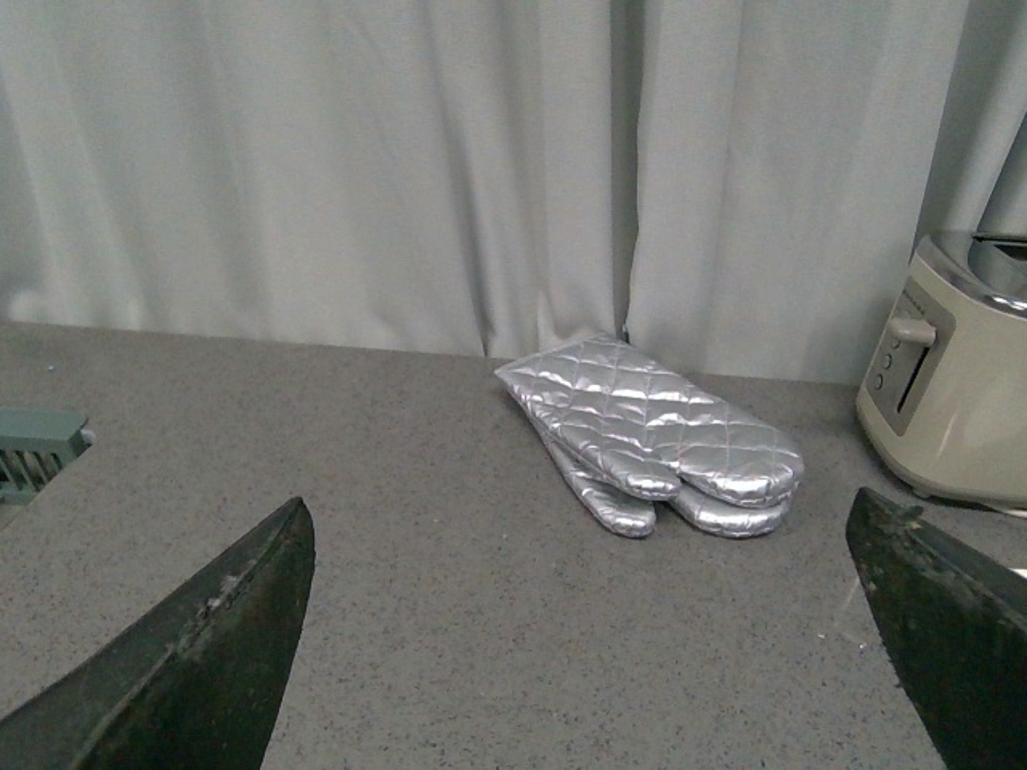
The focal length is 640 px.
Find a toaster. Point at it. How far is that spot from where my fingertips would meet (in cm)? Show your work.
Where the fingertips would meet: pixel (578, 511), depth ≈ 10.2 cm
Toaster: pixel (942, 389), depth ≈ 48.6 cm
Forward = object depth - fingertip depth = 48.6 - 10.2 = 38.4 cm
Right of the fingertips ≈ 31.9 cm
Down from the fingertips ≈ -2.3 cm
Straight-line distance = sqrt(forward^2 + right^2 + down^2) = sqrt(38.4^2 + 31.9^2 + (-2.3)^2) = 50.0 cm
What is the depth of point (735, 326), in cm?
66.6
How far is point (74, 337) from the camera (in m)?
0.725
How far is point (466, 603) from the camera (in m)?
0.432
